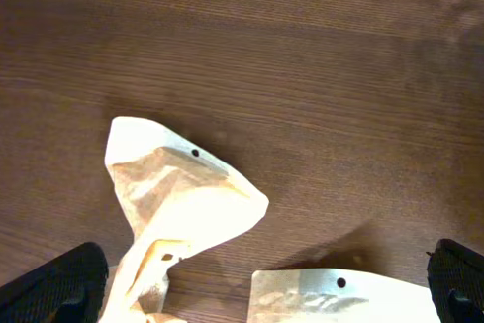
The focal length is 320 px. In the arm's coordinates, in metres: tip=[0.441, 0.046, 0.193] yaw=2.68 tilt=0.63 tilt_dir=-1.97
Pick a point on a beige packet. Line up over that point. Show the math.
Beige packet: at (191, 203)
Spot straight below the gripper: (284, 219)
Error right in the image ≈ -0.072 m
Error up in the image ≈ 0.014 m
Image right, in the arm's axes = (cos(yaw), sin(yaw)) = (cos(2.68), sin(2.68)) = (-0.895, 0.445)
Image up, in the arm's axes = (-sin(yaw), cos(yaw)) = (-0.445, -0.895)
Move = error right × image right + error up × image up = -0.072 × (-0.895, 0.445) + 0.014 × (-0.445, -0.895) = (0.058, -0.045) m
Goal = tip + move = (0.441, 0.046) + (0.058, -0.045) = (0.499, 0.001) m
Length of the move = √(0.058² + (-0.045)²) = 0.073 m
Lined up already (within 0.02 m)? 0.073 ≥ 0.02, so no
